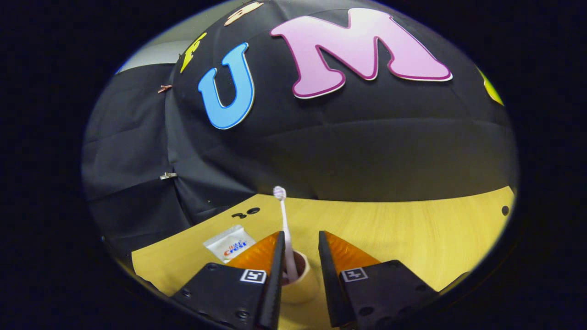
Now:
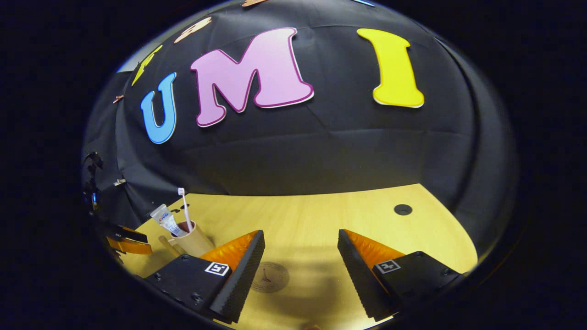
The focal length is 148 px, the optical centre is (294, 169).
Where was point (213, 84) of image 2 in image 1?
[318, 46]
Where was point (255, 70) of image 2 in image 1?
[376, 37]
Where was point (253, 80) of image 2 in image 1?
[379, 46]
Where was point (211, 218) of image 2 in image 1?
[305, 236]
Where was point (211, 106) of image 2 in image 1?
[319, 71]
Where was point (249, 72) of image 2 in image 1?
[369, 37]
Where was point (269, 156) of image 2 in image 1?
[408, 148]
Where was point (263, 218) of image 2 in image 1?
[395, 237]
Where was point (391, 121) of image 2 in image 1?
out of view
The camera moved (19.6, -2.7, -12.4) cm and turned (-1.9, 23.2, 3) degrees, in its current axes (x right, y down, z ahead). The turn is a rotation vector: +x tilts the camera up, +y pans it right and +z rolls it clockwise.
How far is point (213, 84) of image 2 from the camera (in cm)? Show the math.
Match in image 1: (318, 46)
Lens distortion: too large to triangulate
Estimated depth ≈ 32.2 cm
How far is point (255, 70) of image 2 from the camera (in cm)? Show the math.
Match in image 1: (376, 37)
Lens distortion: too large to triangulate
Estimated depth ≈ 29.9 cm
